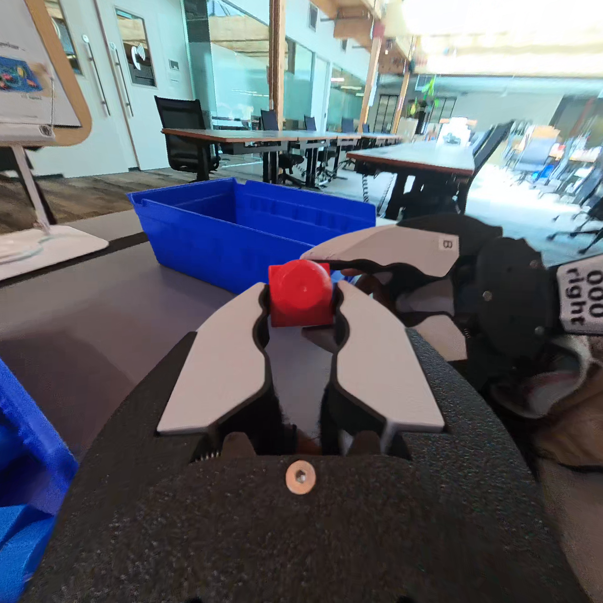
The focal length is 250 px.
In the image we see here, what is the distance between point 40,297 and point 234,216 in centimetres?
31.9

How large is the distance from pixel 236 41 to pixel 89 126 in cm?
606.5

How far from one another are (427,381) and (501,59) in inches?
291.94

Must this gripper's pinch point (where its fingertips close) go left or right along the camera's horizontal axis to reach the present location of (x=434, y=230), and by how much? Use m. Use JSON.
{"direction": "right", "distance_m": 0.075}

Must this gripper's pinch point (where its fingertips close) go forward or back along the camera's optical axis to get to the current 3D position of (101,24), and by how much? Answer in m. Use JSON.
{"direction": "forward", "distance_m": 3.245}

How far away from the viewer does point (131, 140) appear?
162.44 inches

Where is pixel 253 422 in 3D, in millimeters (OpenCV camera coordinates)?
(-13, 34, 71)

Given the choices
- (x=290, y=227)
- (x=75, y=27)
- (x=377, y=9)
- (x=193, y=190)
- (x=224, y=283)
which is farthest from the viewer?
(x=377, y=9)

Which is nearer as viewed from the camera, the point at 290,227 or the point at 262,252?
the point at 262,252

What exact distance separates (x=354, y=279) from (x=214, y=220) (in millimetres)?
180

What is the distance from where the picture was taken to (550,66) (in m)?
4.406

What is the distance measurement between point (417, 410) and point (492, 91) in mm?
7457

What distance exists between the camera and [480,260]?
146 mm

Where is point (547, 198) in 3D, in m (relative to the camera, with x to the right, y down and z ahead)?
(4.478, -1.885, 4.609)

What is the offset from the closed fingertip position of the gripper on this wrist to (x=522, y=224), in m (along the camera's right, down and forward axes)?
(2.888, -1.005, 3.168)

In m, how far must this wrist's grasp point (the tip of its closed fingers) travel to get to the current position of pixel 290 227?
0.348

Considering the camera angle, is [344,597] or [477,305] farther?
[477,305]

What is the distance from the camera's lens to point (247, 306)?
0.348 ft

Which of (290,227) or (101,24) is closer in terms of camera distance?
(290,227)

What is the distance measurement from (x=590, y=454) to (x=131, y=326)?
0.402m

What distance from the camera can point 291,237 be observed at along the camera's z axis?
18.68 inches

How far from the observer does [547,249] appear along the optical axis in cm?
261.2

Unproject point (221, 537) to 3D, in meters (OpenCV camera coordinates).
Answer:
(-0.013, 0.040, 0.042)

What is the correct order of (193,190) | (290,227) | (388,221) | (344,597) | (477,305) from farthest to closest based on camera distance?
(388,221)
(290,227)
(193,190)
(477,305)
(344,597)

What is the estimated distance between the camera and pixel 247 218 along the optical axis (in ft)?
1.644

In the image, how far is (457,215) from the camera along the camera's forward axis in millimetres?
147

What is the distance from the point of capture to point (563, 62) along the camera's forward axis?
4.271m
